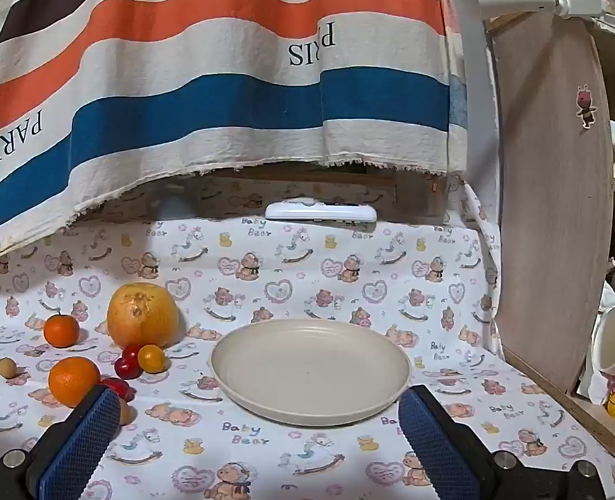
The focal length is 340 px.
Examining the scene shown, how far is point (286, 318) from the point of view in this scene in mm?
408

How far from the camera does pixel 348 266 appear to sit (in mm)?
442

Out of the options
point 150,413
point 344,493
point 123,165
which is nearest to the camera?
point 344,493

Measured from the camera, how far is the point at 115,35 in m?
0.281

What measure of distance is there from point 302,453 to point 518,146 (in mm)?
470

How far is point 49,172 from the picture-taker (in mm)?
318

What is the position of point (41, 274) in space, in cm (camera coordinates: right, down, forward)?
(-38.7, 2.5, 38.0)

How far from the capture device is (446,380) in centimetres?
34.3

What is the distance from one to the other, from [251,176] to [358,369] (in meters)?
0.356

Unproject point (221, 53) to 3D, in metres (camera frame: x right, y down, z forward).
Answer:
(-0.087, -0.226, 0.327)

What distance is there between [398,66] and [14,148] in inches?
19.77

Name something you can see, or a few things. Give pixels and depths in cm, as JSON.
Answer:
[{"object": "white remote", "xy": [321, 210], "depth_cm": 41.9}, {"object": "beige plate", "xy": [310, 375], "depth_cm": 31.7}]

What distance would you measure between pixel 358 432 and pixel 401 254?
10.60 inches

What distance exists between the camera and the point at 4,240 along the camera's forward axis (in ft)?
1.016

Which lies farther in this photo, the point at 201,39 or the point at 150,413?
the point at 201,39

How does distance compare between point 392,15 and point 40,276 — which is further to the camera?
point 40,276

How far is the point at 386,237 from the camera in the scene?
1.455 ft

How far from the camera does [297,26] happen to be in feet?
1.349
